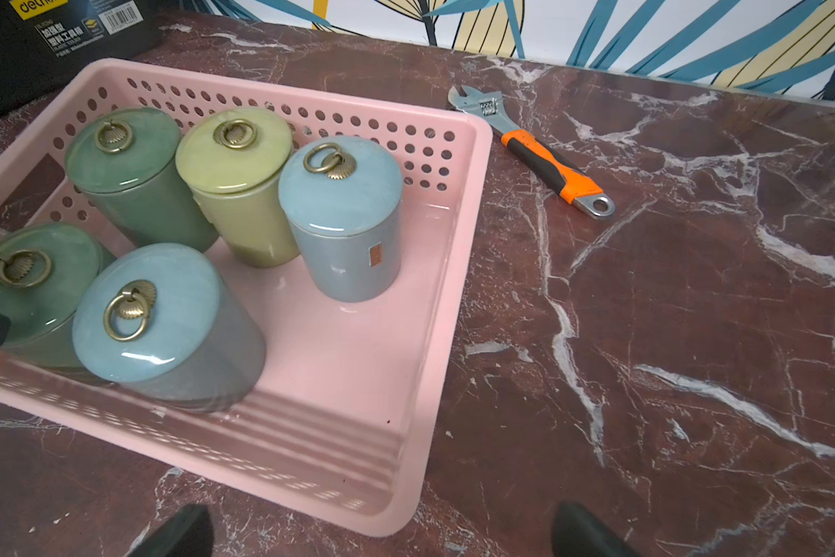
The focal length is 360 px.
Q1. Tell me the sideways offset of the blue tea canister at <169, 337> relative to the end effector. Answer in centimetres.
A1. left 11.0 centimetres

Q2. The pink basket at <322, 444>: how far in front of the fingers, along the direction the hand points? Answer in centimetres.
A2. approx. 12.1 centimetres

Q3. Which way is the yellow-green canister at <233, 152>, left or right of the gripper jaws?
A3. left

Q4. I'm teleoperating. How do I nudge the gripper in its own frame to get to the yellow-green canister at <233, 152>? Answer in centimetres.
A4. left 9.6 centimetres, then up 7.2 centimetres, then forward 19.0 centimetres

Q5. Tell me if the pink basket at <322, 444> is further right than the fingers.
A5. no

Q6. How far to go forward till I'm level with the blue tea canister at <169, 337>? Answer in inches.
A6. approx. 3.9 inches

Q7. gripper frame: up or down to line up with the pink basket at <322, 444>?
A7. down

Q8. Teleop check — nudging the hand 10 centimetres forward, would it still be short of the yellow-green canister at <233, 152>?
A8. yes

